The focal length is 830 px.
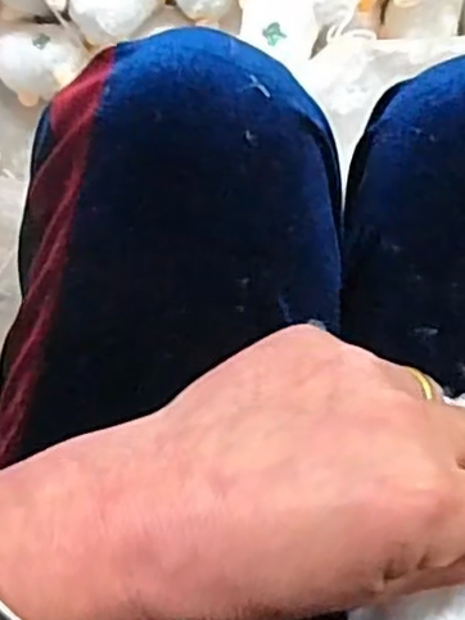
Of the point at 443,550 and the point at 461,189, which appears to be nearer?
the point at 443,550

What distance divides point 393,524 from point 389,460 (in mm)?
16

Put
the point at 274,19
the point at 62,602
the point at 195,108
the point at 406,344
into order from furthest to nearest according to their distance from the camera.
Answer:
the point at 274,19, the point at 406,344, the point at 195,108, the point at 62,602

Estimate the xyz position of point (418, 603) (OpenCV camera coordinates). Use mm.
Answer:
(63, 100, 283)

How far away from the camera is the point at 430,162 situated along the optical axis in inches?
12.58

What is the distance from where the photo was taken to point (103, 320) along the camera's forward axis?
309mm

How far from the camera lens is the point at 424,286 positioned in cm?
32.7

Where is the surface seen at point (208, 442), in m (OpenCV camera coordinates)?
(-0.007, 0.037, 0.231)

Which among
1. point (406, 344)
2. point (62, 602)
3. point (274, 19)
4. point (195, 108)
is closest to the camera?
point (62, 602)

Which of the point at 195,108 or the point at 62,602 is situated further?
the point at 195,108

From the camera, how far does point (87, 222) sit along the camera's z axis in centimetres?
31.1

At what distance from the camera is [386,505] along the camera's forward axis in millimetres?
211

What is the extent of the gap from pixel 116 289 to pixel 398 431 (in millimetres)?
131

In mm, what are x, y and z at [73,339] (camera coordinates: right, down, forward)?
(-60, 11, 312)

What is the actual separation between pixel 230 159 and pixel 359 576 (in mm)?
157

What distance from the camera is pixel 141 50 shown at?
1.037 ft

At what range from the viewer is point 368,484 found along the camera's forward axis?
21.3 cm

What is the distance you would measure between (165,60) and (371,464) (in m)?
0.17

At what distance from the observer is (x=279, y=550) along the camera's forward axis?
0.22 meters

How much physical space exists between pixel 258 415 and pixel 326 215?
0.448 ft

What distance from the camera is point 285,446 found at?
0.736 feet

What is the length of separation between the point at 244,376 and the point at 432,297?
112mm

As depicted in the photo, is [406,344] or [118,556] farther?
[406,344]
